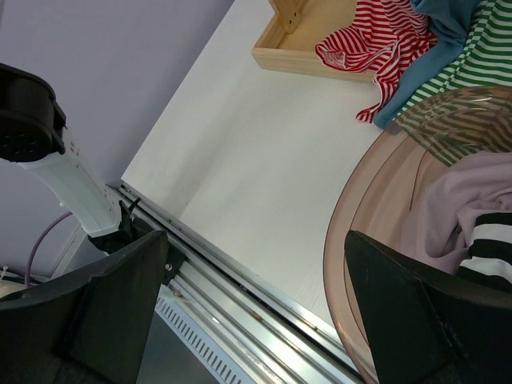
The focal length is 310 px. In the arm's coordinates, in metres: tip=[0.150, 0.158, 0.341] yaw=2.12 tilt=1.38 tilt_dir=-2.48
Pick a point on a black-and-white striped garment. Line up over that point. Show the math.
Black-and-white striped garment: at (488, 268)
Spot straight below the gripper: (387, 312)
Gap right in the image ~ 0.111 m
Gap up in the image ~ 0.021 m
Image right, in the arm's axes = (cos(yaw), sin(yaw)) = (cos(2.12), sin(2.12)) = (-0.522, 0.853)
Image up, in the arm's axes = (-sin(yaw), cos(yaw)) = (-0.853, -0.522)
Move = gap right * image right + gap up * image up = 0.111 * (-0.522, 0.853) + 0.021 * (-0.853, -0.522) = (-0.076, 0.084) m
New position = tip + move = (0.150, 0.158) + (-0.076, 0.084) = (0.074, 0.242) m
Length of the move = sqrt((-0.076)**2 + 0.084**2) = 0.113 m
Lined up already (within 0.02 m)? 0.113 >= 0.02, so no
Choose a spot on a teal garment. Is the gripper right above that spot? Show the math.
Teal garment: at (450, 15)
Spot straight below the gripper: (387, 312)
Gap right in the image ~ 0.152 m
Gap up in the image ~ 0.286 m
Image right, in the arm's axes = (cos(yaw), sin(yaw)) = (cos(2.12), sin(2.12)) = (-0.522, 0.853)
Image up, in the arm's axes = (-sin(yaw), cos(yaw)) = (-0.853, -0.522)
Move = gap right * image right + gap up * image up = 0.152 * (-0.522, 0.853) + 0.286 * (-0.853, -0.522) = (-0.323, -0.020) m
New position = tip + move = (0.150, 0.158) + (-0.323, -0.020) = (-0.173, 0.138) m
Length of the move = sqrt((-0.323)**2 + (-0.020)**2) = 0.324 m
Lined up (within 0.02 m)? 0.324 >= 0.02, so no
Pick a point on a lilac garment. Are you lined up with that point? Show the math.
Lilac garment: at (474, 188)
Spot straight below the gripper: (387, 312)
Gap right in the image ~ 0.127 m
Gap up in the image ~ 0.116 m
Image right, in the arm's axes = (cos(yaw), sin(yaw)) = (cos(2.12), sin(2.12)) = (-0.522, 0.853)
Image up, in the arm's axes = (-sin(yaw), cos(yaw)) = (-0.853, -0.522)
Move = gap right * image right + gap up * image up = 0.127 * (-0.522, 0.853) + 0.116 * (-0.853, -0.522) = (-0.165, 0.048) m
New position = tip + move = (0.150, 0.158) + (-0.165, 0.048) = (-0.015, 0.206) m
Length of the move = sqrt((-0.165)**2 + 0.048**2) = 0.172 m
Lined up (within 0.02 m)? 0.172 >= 0.02, so no
